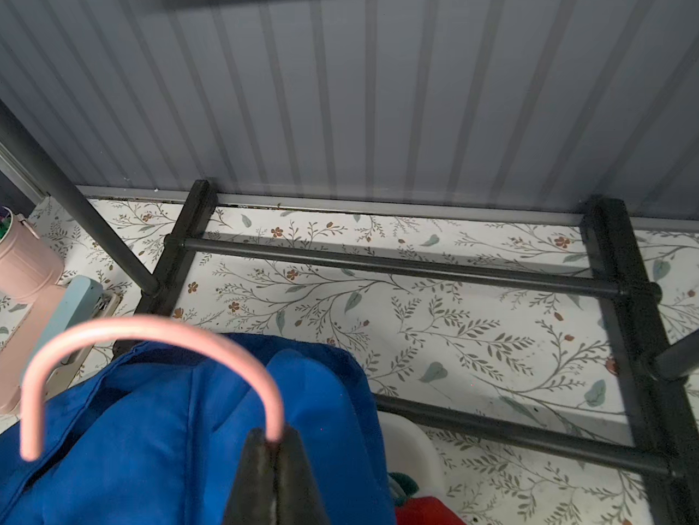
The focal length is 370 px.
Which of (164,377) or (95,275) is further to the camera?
(95,275)

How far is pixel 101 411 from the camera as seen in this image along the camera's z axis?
0.207 metres

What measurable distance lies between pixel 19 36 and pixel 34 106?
12.6 centimetres

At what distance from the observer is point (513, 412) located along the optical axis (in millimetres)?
419

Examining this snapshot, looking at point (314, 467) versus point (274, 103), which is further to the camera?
point (274, 103)

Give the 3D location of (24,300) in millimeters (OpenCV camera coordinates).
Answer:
(-496, 55, 481)

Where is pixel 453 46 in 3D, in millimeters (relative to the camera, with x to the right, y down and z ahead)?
(104, -210, 398)

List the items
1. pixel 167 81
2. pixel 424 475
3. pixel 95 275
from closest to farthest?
pixel 424 475
pixel 167 81
pixel 95 275

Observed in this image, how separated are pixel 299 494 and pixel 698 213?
649 millimetres

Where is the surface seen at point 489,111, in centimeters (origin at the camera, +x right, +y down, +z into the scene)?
(15.7, -16.4, 45.6)

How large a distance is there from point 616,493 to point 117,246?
0.531 metres

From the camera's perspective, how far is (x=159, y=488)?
171 millimetres

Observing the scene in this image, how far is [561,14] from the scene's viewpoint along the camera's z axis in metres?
0.370

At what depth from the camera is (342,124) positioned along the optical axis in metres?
0.488

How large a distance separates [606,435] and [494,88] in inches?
13.36

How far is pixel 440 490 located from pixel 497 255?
0.303 metres

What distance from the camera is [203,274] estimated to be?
20.14 inches

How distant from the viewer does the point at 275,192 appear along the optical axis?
23.94 inches

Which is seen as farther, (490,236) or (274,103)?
(490,236)

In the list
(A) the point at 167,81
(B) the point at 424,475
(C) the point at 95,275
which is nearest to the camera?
(B) the point at 424,475

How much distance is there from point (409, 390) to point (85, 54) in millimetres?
574

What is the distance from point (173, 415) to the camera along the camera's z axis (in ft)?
0.638

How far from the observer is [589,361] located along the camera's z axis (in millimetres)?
445
